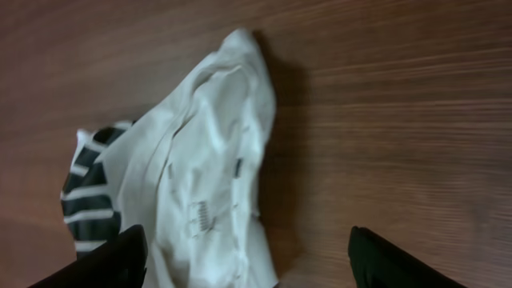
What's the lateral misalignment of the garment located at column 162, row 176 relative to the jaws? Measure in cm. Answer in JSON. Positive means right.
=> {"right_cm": -7.6}
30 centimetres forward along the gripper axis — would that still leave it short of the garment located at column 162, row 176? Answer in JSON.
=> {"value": false}
